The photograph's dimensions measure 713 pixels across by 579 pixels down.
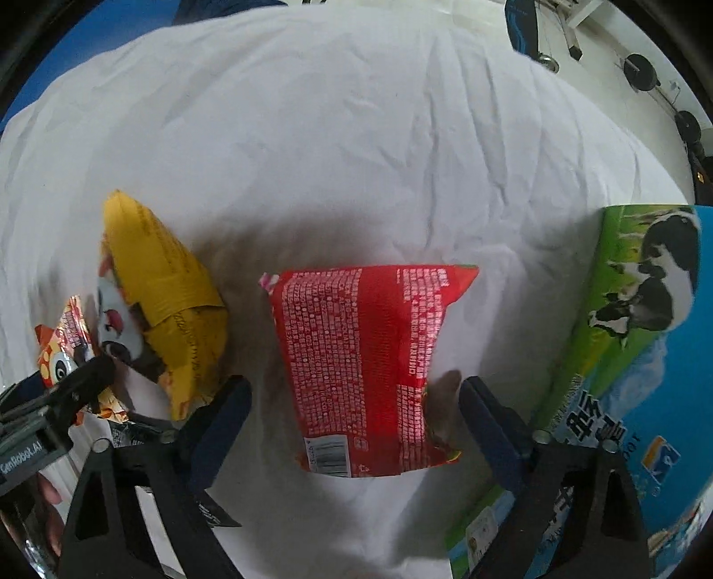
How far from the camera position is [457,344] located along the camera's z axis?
11.9 cm

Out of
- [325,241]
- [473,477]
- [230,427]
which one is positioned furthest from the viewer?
[473,477]

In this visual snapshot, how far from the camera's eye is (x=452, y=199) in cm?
10.7

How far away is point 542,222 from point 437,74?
0.289 feet

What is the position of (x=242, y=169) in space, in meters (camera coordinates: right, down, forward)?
(-0.051, -0.061, 0.107)

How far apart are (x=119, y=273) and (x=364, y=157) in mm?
104

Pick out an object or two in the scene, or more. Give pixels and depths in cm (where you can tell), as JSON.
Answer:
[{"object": "yellow packet", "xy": [165, 303], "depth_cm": 7.7}, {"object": "orange packet", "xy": [67, 338]}, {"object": "red packet", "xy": [365, 365], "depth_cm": 9.5}]

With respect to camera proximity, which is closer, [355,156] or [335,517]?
[355,156]

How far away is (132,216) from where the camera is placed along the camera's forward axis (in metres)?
0.071

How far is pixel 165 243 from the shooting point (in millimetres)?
83

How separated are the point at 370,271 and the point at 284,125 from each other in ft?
0.261

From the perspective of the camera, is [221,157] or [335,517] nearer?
[221,157]

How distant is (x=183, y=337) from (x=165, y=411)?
0.324 ft

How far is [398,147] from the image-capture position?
10.3cm

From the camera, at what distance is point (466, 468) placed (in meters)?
0.134

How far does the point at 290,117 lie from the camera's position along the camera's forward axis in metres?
0.101

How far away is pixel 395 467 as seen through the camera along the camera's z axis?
4.21 inches

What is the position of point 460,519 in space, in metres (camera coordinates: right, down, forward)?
(0.078, 0.158, 0.145)
